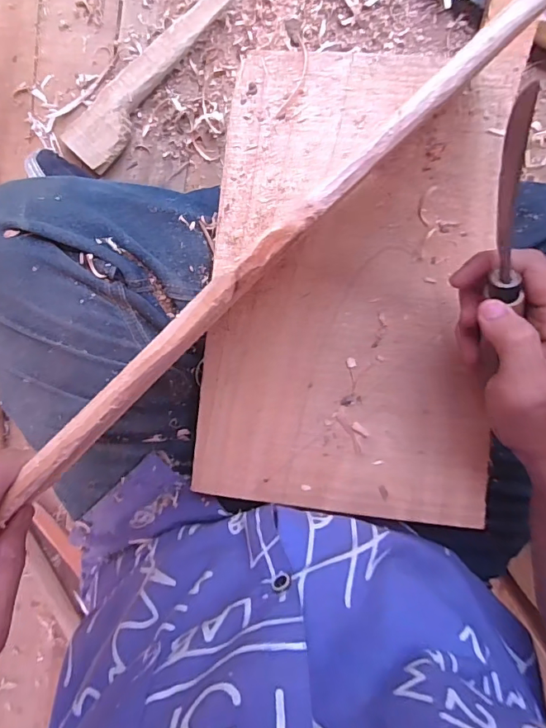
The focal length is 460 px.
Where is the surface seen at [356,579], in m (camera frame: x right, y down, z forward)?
(0.048, 0.124, 0.310)

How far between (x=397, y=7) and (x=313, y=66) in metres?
0.201

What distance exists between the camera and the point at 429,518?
35.5cm

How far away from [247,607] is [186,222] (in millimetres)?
252

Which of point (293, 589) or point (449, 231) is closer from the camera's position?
point (293, 589)

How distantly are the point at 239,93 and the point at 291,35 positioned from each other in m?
0.176

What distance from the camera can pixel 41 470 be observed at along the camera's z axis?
8.51 inches

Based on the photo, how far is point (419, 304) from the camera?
0.333 m

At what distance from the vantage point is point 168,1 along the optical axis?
0.403 metres

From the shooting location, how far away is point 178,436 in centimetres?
37.6

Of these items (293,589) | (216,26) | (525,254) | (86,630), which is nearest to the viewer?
(525,254)

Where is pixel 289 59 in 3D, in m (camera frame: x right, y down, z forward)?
(0.013, -0.225, 0.310)

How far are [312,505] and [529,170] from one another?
1.345 ft

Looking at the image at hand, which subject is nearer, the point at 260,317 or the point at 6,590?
the point at 6,590

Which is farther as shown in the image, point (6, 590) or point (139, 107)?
point (139, 107)

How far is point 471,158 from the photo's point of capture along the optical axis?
1.066ft

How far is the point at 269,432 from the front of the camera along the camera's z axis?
344 mm

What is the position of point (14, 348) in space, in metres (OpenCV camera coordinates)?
(-0.179, -0.012, 0.306)

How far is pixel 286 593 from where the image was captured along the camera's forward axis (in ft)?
0.950

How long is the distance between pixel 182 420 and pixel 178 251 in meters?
0.133

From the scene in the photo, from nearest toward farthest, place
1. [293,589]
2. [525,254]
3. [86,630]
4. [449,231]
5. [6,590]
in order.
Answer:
[6,590], [525,254], [293,589], [449,231], [86,630]

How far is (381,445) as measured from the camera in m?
0.346

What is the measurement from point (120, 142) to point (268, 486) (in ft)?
1.189
